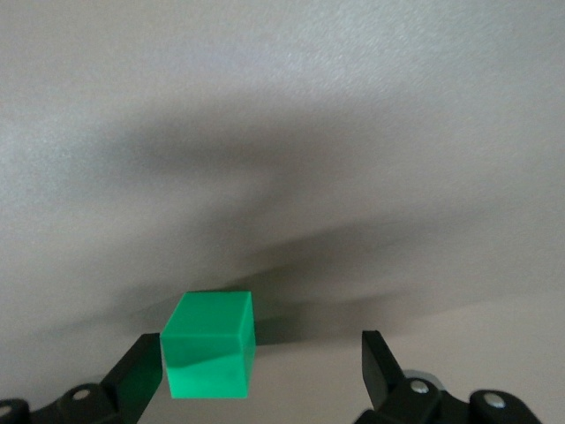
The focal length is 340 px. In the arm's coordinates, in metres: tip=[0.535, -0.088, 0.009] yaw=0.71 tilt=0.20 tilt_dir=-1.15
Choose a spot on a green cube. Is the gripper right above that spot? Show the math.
Green cube: pixel (208, 333)
Going straight down, the gripper lands at: (265, 317)
Offset right in the image ≈ -0.020 m
Offset up in the image ≈ 0.017 m (as if seen from straight overhead; perspective puts the point's pixel below the landing spot)
Image right, in the arm's axes = (cos(yaw), sin(yaw)) = (cos(0.71), sin(0.71)) = (0.758, 0.652)
Image up, in the arm's axes = (-sin(yaw), cos(yaw)) = (-0.652, 0.758)
Move = offset right * image right + offset up * image up = -0.020 * (0.758, 0.652) + 0.017 * (-0.652, 0.758) = (-0.026, 0.000) m
Goal = tip + move = (0.535, -0.088) + (-0.026, 0.000) = (0.509, -0.088) m
Length of the move = sqrt((-0.026)^2 + 0.000^2) = 0.026 m
Lined up (within 0.02 m)? 0.026 >= 0.02, so no
